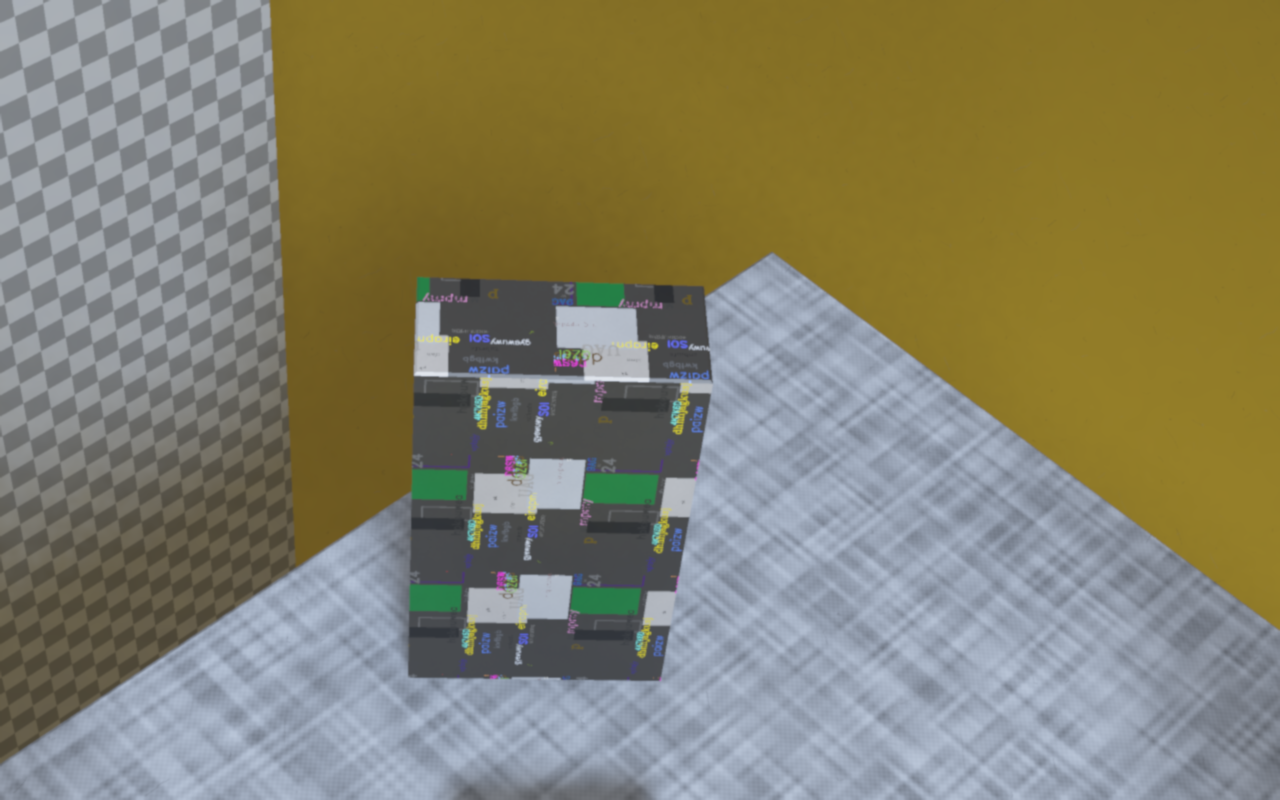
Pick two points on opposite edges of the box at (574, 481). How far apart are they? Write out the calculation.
Physical size ≈ 8.8 cm
Edges: (412, 477), (694, 484)
Size in pixels = √((694 − 412)² + (484 − 477)²) = 282 px
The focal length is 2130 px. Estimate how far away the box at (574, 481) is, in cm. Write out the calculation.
Depth = focal length × physical size ÷ size in pixels = 2130 × 8.8 ÷ 282 = 66.5 cm
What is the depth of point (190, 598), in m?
1.42
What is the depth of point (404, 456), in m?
1.85
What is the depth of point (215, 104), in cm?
114.7
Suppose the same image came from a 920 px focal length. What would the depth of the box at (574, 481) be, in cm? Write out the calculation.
Depth = focal length × physical size ÷ size in pixels = 920 × 8.8 ÷ 282 = 28.7 cm
